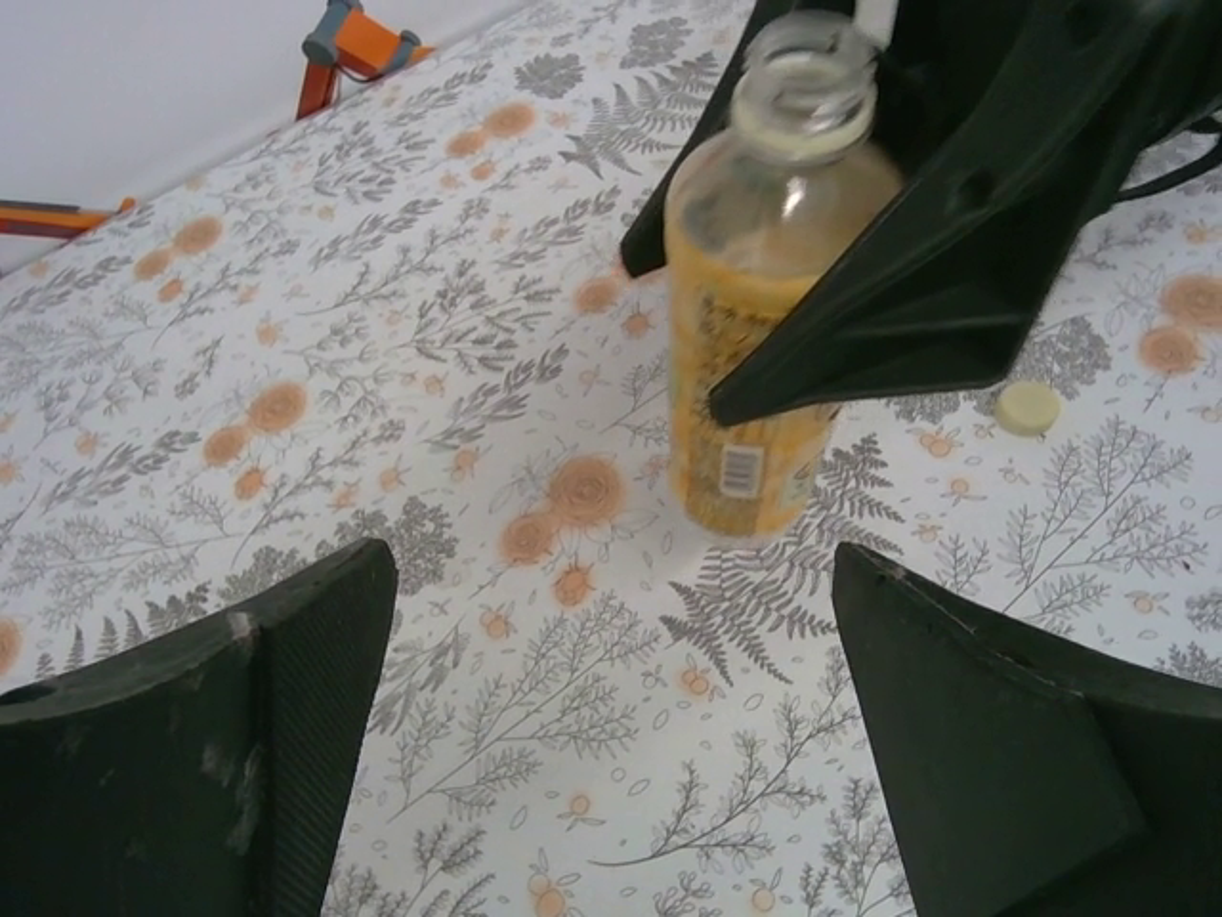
Pushing the yellowish cap at (1028, 405) from its right side in the image, would it travel toward the middle or the edge of the photo?
A: the middle B: the edge
=> A
A horizontal scan of the image sees the tall amber-yellow bottle at (770, 201) before the yellowish cap at (1028, 405). At which edge, right or left, does the scan finish?
A: right B: left
=> A
If the picture were flipped upside down, would the tall amber-yellow bottle at (770, 201) be above the yellowish cap at (1028, 405)?
A: yes B: no
=> B
Taking image rows numbered from the bottom, is the row of the tall amber-yellow bottle at (770, 201) minus the row of the yellowish cap at (1028, 405) positive or negative?
A: negative B: positive
=> B
With equal real widths, which would appear wider in the image: the yellowish cap at (1028, 405) or the tall amber-yellow bottle at (770, 201)?
A: the tall amber-yellow bottle B: the yellowish cap
=> A
Is the claim 'the tall amber-yellow bottle at (770, 201) is nearer the camera than the yellowish cap at (1028, 405)' false?
A: no B: yes
=> A
